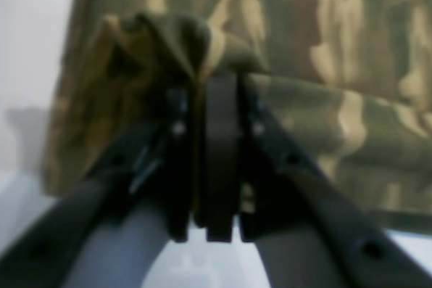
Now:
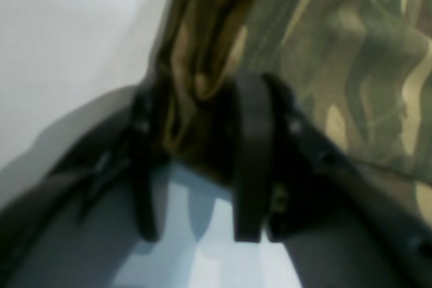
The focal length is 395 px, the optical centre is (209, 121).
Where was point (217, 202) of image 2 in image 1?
hidden
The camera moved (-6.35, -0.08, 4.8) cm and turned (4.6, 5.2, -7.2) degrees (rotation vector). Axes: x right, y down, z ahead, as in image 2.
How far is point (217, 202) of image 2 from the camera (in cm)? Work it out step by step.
In image 1: hidden, so can't triangulate
Depth by eye ≈ 13.6 cm
